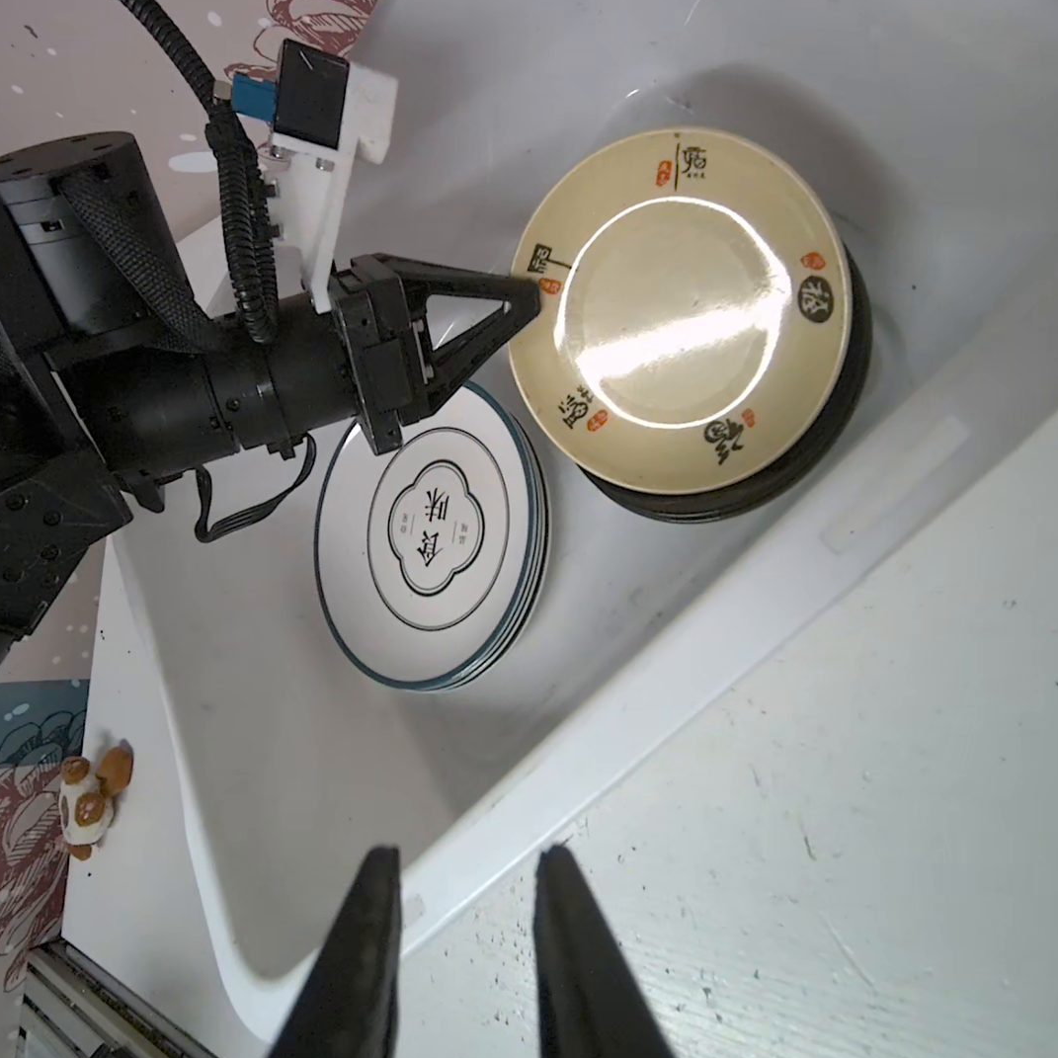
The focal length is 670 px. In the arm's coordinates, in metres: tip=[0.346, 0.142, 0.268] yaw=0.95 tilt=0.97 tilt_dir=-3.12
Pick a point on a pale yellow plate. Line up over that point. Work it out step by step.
Pale yellow plate: at (682, 311)
Spot straight below the gripper: (847, 746)
Error right in the picture ≈ -0.033 m
Error up in the picture ≈ 0.179 m
Picture right, in the arm's axes = (cos(yaw), sin(yaw)) = (cos(0.95), sin(0.95)) = (0.582, 0.813)
Picture up, in the arm's axes = (-sin(yaw), cos(yaw)) = (-0.813, 0.582)
Move = error right * picture right + error up * picture up = -0.033 * (0.582, 0.813) + 0.179 * (-0.813, 0.582) = (-0.165, 0.077) m
New position = tip + move = (0.346, 0.142) + (-0.165, 0.077) = (0.181, 0.219) m
Distance to move = sqrt((-0.165)^2 + 0.077^2) = 0.182 m
Lined up before the move (within 0.02 m)? 0.182 >= 0.02, so no
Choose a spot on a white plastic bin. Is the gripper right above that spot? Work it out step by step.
White plastic bin: at (754, 654)
Spot straight below the gripper: (847, 746)
Error right in the picture ≈ 0.011 m, after correcting for the viewing angle (in raw pixels, the point is left of the landing spot)
Error up in the picture ≈ 0.031 m
Picture right, in the arm's axes = (cos(yaw), sin(yaw)) = (cos(0.95), sin(0.95)) = (0.582, 0.813)
Picture up, in the arm's axes = (-sin(yaw), cos(yaw)) = (-0.813, 0.582)
Move = error right * picture right + error up * picture up = 0.011 * (0.582, 0.813) + 0.031 * (-0.813, 0.582) = (-0.019, 0.027) m
New position = tip + move = (0.346, 0.142) + (-0.019, 0.027) = (0.327, 0.169) m
Distance to move = sqrt((-0.019)^2 + 0.027^2) = 0.033 m
Lined up (within 0.02 m)? 0.033 >= 0.02, so no
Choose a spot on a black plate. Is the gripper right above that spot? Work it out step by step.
Black plate: at (730, 499)
Spot straight below the gripper: (847, 746)
Error right in the picture ≈ -0.028 m
Error up in the picture ≈ 0.099 m
Picture right, in the arm's axes = (cos(yaw), sin(yaw)) = (cos(0.95), sin(0.95)) = (0.582, 0.813)
Picture up, in the arm's axes = (-sin(yaw), cos(yaw)) = (-0.813, 0.582)
Move = error right * picture right + error up * picture up = -0.028 * (0.582, 0.813) + 0.099 * (-0.813, 0.582) = (-0.097, 0.035) m
New position = tip + move = (0.346, 0.142) + (-0.097, 0.035) = (0.249, 0.177) m
Distance to move = sqrt((-0.097)^2 + 0.035^2) = 0.103 m
Lined up (within 0.02 m)? 0.103 >= 0.02, so no
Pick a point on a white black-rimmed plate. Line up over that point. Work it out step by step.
White black-rimmed plate: at (435, 555)
Spot straight below the gripper: (847, 746)
Error right in the picture ≈ -0.206 m
Error up in the picture ≈ 0.095 m
Picture right, in the arm's axes = (cos(yaw), sin(yaw)) = (cos(0.95), sin(0.95)) = (0.582, 0.813)
Picture up, in the arm's axes = (-sin(yaw), cos(yaw)) = (-0.813, 0.582)
Move = error right * picture right + error up * picture up = -0.206 * (0.582, 0.813) + 0.095 * (-0.813, 0.582) = (-0.197, -0.112) m
New position = tip + move = (0.346, 0.142) + (-0.197, -0.112) = (0.149, 0.030) m
Distance to move = sqrt((-0.197)^2 + (-0.112)^2) = 0.227 m
Lined up before the move (within 0.02 m)? 0.227 >= 0.02, so no
